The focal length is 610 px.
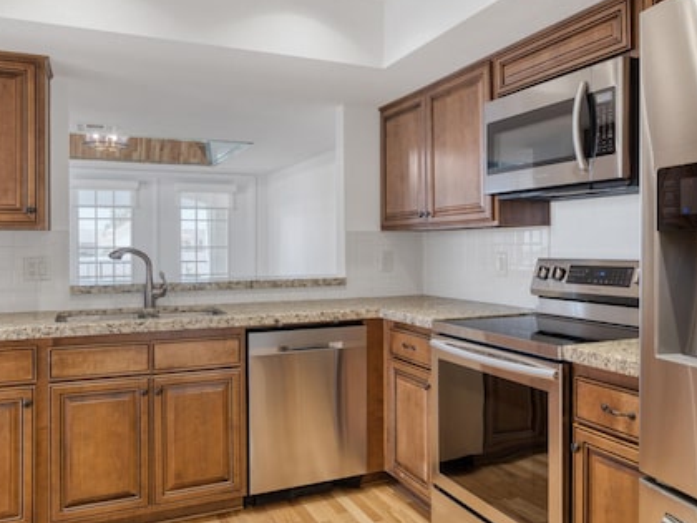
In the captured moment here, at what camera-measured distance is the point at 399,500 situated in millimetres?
2889

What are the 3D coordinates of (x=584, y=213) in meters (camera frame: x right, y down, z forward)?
(1.00, -0.20, 2.54)

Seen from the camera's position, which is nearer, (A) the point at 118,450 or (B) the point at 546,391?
(B) the point at 546,391

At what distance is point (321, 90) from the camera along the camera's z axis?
325cm

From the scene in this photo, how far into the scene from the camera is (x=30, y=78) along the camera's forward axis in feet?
8.76

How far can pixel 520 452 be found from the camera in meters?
2.00

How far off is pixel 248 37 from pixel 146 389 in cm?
156

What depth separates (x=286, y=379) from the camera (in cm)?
281

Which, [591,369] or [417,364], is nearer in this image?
[591,369]

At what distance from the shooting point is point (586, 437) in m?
1.76

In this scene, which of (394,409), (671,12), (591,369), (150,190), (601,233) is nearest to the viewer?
(671,12)

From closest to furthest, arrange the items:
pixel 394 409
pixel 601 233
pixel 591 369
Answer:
1. pixel 591 369
2. pixel 601 233
3. pixel 394 409

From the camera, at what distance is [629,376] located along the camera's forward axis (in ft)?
5.25

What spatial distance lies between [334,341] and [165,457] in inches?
35.2

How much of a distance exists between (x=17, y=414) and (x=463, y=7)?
233 cm

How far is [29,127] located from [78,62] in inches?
14.5

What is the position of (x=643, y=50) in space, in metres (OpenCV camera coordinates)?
(0.69, -0.49, 1.39)

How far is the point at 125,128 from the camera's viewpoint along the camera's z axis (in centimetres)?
469

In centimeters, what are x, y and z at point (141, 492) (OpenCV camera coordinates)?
(-87, 98, 260)

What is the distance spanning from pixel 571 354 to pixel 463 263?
1.61m

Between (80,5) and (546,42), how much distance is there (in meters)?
1.78

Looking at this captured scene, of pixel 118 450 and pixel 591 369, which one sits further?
pixel 118 450

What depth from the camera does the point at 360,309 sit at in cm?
295
